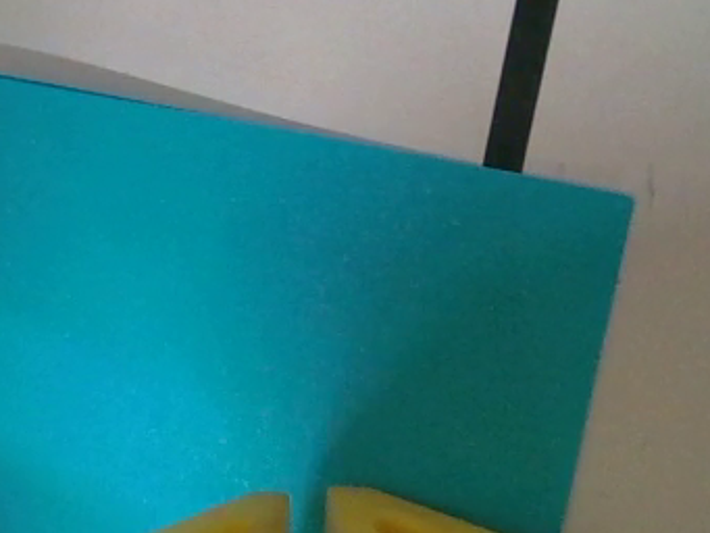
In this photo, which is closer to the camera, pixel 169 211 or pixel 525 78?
pixel 525 78

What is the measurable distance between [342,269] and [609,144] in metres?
0.031

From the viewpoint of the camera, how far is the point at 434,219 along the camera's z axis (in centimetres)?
8.3

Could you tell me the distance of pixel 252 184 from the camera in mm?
94

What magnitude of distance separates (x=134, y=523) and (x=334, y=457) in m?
0.038

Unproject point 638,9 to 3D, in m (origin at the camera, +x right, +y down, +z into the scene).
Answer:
(0.024, -0.022, 0.070)

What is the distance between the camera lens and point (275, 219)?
9.3cm

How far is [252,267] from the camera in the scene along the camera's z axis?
9.6cm

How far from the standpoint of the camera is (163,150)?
3.95 inches

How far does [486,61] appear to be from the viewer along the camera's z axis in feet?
0.255

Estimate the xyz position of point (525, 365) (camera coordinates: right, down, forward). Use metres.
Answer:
(0.016, 0.009, 0.080)

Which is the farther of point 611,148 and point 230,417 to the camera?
point 230,417

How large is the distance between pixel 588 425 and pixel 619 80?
0.031 m

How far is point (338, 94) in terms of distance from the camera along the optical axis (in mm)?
87

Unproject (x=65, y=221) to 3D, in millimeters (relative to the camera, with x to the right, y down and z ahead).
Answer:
(-40, -6, 112)

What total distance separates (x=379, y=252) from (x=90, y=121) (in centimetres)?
4.6

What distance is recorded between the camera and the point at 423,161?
0.082 metres

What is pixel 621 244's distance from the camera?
0.243ft

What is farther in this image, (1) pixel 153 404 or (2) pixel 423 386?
(1) pixel 153 404

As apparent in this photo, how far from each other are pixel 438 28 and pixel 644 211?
0.026 metres
